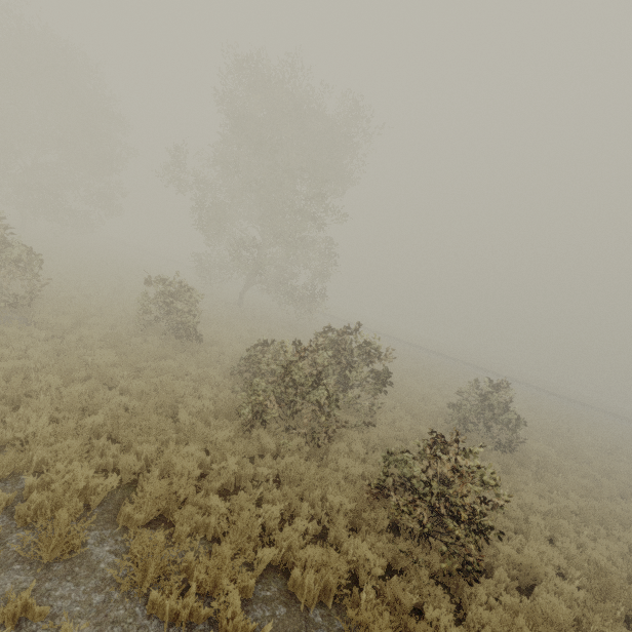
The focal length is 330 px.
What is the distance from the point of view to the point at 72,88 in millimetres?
26245

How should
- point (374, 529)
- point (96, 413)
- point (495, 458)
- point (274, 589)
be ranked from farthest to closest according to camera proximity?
point (495, 458), point (96, 413), point (374, 529), point (274, 589)

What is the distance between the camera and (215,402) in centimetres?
1031

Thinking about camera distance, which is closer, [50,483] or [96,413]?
[50,483]

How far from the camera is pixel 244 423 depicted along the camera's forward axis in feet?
31.3

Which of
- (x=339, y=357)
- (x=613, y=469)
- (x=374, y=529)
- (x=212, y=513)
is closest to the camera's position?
(x=212, y=513)

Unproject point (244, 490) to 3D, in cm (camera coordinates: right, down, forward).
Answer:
(-154, 378, 712)

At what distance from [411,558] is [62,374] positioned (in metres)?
9.02

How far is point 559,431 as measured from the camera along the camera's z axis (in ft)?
66.9

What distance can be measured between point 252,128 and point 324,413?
1955 cm

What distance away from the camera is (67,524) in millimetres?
4538

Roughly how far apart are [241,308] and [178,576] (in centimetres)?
2330

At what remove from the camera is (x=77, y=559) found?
448 centimetres

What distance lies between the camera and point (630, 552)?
9.79 metres

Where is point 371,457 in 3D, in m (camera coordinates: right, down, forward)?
(1.67, 4.21, 9.86)

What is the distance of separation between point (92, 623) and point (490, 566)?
24.0 ft

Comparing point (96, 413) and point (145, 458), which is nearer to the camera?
point (145, 458)

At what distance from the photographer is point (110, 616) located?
398 cm

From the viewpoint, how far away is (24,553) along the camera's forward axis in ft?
13.6

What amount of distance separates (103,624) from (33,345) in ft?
29.4

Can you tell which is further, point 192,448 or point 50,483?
point 192,448

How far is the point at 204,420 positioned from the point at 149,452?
2029 mm
